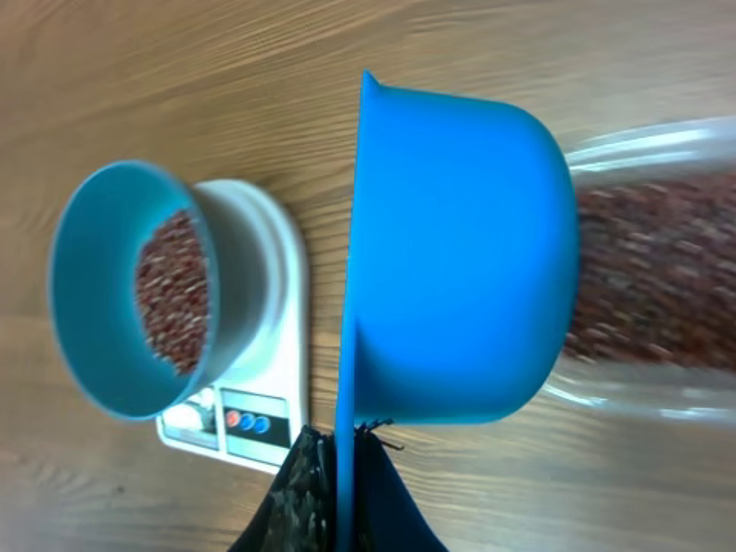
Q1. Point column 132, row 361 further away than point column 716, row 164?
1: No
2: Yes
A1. 2: Yes

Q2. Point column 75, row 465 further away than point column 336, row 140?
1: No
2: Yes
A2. 2: Yes

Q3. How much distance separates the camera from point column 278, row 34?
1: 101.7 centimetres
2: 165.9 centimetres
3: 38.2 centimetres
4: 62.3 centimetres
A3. 3: 38.2 centimetres

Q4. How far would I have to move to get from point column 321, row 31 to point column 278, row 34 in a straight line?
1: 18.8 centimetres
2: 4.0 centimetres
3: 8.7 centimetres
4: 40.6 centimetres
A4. 2: 4.0 centimetres

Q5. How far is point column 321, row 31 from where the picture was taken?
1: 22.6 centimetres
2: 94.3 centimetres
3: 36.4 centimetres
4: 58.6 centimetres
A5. 3: 36.4 centimetres

